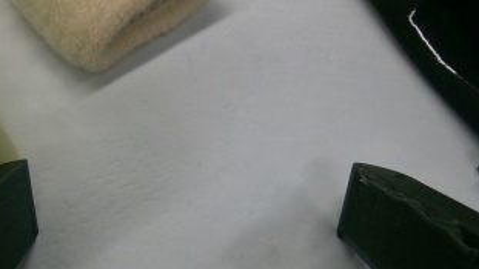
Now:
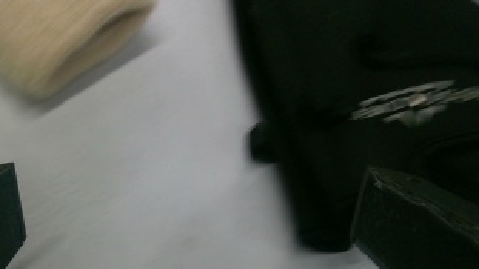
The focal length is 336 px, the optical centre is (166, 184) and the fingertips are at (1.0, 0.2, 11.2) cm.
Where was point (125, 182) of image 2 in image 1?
[191, 173]
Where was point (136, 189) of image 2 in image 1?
[205, 183]
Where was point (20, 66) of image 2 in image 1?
[71, 33]
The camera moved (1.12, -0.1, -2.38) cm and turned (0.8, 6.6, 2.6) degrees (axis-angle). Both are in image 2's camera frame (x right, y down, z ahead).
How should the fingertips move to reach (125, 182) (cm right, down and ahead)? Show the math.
Same point in image 1: (191, 173)
Lens distortion: small
With the camera's turn undone = (191, 173) rotated by (-0.8, -6.6, -2.6) degrees = (152, 177)
Shift in x = 152 - 125 = 27 px
Pixels from centre = 152 - 166 = -14 px
Depth = (focal length * move right - pixels from centre * move ahead) / shift = (336 * 1.12 - (-14) * (-2.38)) / 27 = (376.32 - 33.32) / 27 = 343 / 27 = 12.7 cm
Right of the camera = (x - centre x) * depth / focal length = (125 - 166) * 12.7 / 336 = -1.5 cm
Down from the camera = (y - centre y) * depth / focal length = (182 - 184) * 12.7 / 336 = -0.1 cm
Offset = (right, down, depth) - fingertips = (-1.5, -0.1, 12.7) - (1.0, 0.2, 11.2) = (-2.5, -0.3, 1.5) cm
Between the fingers? no
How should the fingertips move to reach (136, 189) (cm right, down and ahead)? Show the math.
Same point in image 1: (205, 183)
Lens distortion: small
With the camera's turn undone = (205, 183) rotated by (-0.8, -6.6, -2.6) degrees = (166, 187)
Shift in x = 166 - 136 = 30 px
Pixels from centre = 166 - 166 = 0 px
Depth = (focal length * move right - pixels from centre * move ahead) / shift = (336 * 1.12 - 0 * (-2.38)) / 30 = (376.32 - 0) / 30 = 376.32 / 30 = 12.5 cm
Right of the camera = (x - centre x) * depth / focal length = (136 - 166) * 12.5 / 336 = -1.1 cm
Down from the camera = (y - centre y) * depth / focal length = (189 - 184) * 12.5 / 336 = 0.2 cm
Offset = (right, down, depth) - fingertips = (-1.1, 0.2, 12.5) - (1.0, 0.2, 11.2) = (-2.1, 0.0, 1.3) cm
Between the fingers? maybe
